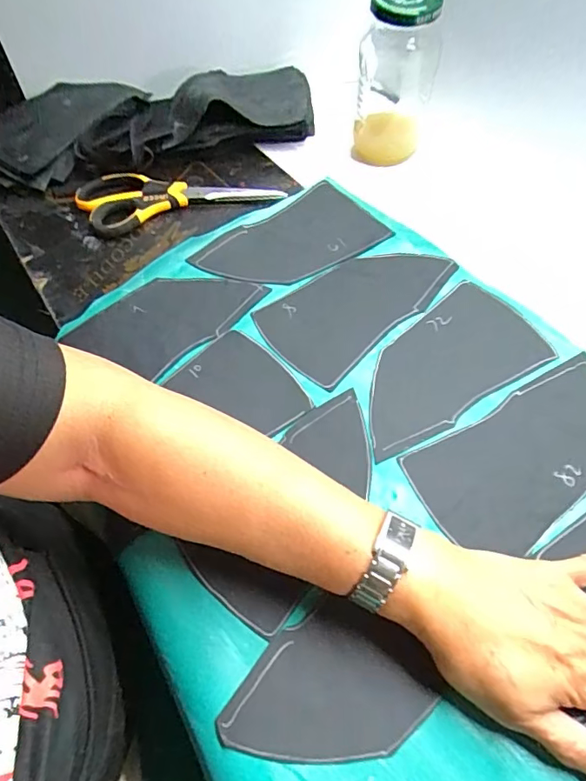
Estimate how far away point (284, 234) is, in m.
0.461
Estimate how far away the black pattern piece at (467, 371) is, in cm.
39.1
